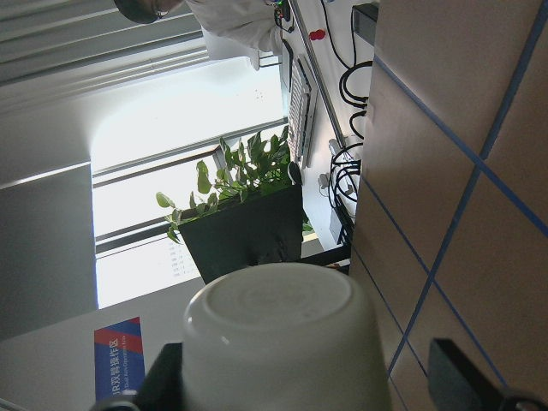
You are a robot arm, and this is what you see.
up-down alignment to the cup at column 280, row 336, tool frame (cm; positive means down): -2.4
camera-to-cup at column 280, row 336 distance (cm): 11.6
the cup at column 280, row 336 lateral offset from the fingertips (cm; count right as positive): -1.0
